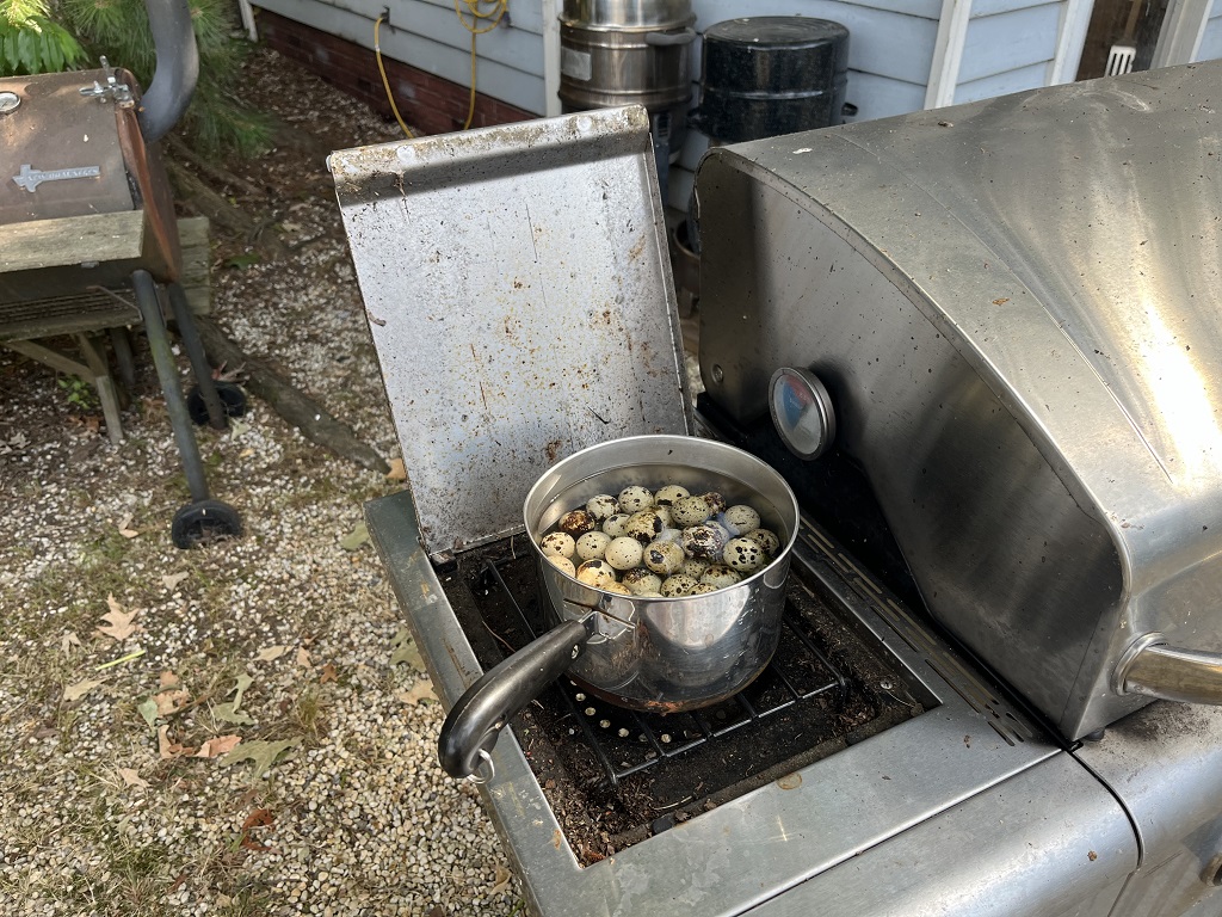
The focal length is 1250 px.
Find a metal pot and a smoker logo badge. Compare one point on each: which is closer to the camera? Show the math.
Metal pot: pixel (637, 625), depth: about 93.6 cm
Smoker logo badge: pixel (54, 174), depth: about 170.4 cm
Compare the depths: 93.6 < 170.4
Answer: metal pot
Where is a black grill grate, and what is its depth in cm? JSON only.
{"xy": [674, 730], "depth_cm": 100.6}
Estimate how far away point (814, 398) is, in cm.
102.7
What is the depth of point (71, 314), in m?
1.891
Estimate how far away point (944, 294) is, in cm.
90.7
